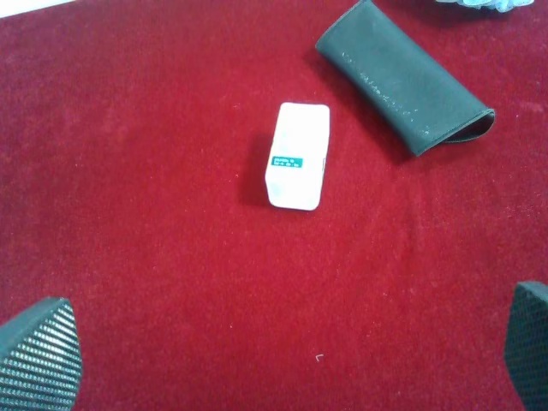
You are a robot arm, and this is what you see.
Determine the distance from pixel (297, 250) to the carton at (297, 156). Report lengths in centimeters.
7.3
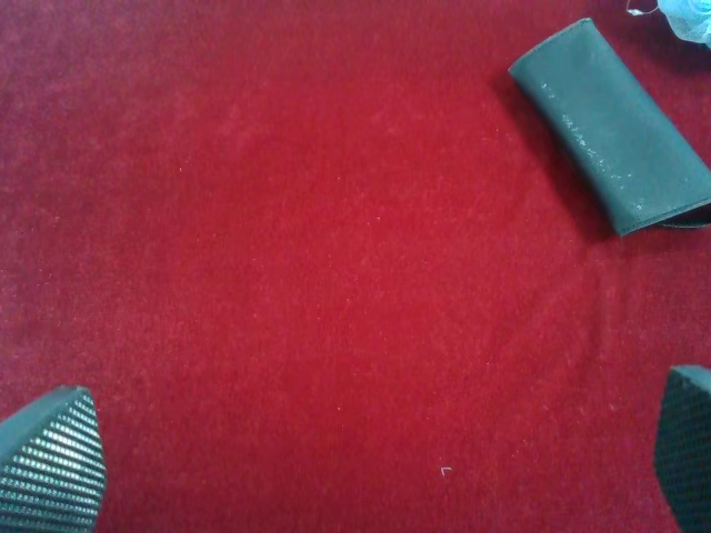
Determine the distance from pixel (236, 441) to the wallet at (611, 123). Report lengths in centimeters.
30.8
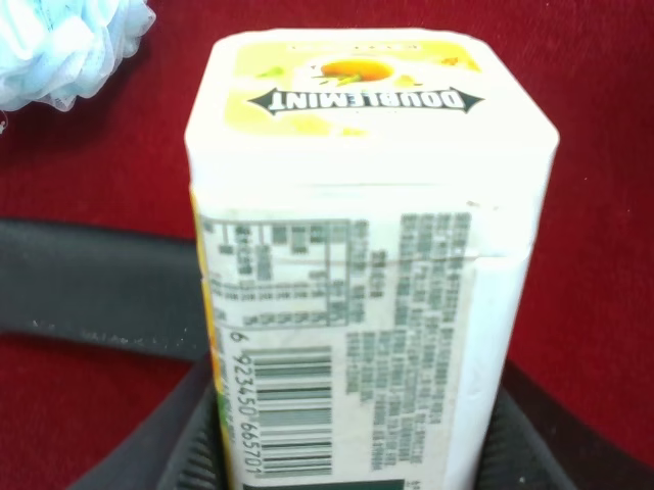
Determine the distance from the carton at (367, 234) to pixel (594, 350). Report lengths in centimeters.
30.7
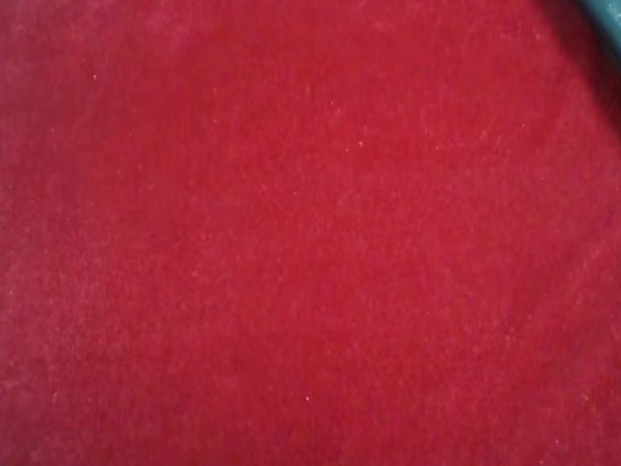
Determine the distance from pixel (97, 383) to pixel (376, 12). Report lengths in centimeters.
24.5
